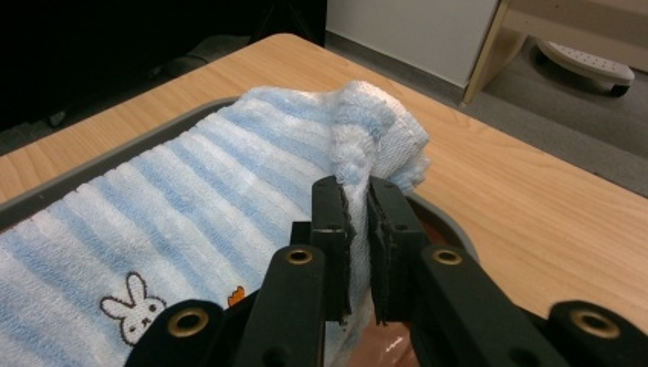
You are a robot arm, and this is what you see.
[request] the point at column 604, row 132 further than 80cm from cam
Return JSON.
[reply] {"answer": true}
[request] the point at column 58, row 272 further than 25cm from cam
Return JSON.
[reply] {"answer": false}
[request] the point at column 133, row 72 further than 200cm from cam
Return JSON.
[reply] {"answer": false}
